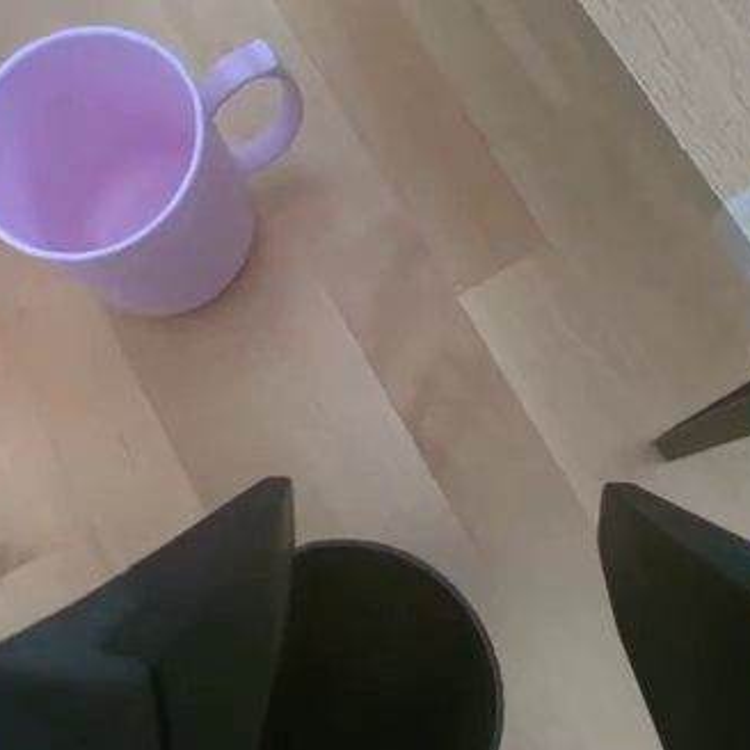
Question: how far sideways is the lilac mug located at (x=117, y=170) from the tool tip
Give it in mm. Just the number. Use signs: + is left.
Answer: 126

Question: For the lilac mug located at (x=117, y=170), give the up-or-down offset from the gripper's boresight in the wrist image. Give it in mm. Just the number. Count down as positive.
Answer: -42

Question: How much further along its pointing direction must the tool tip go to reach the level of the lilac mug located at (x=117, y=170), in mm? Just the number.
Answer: 245

